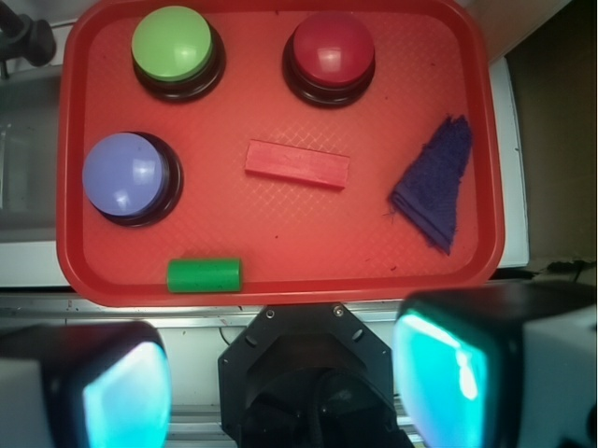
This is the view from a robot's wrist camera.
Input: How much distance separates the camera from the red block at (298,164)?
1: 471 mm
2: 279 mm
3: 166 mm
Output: 2
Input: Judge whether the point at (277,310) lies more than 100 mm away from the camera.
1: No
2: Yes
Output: 2
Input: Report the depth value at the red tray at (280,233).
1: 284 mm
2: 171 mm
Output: 1
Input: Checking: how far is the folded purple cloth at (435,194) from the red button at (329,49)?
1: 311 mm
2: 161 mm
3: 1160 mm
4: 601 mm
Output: 2
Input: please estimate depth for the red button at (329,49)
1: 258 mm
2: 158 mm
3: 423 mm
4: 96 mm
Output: 1
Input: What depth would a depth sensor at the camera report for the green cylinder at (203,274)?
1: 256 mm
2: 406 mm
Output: 1
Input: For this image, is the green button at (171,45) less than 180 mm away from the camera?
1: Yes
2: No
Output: 2
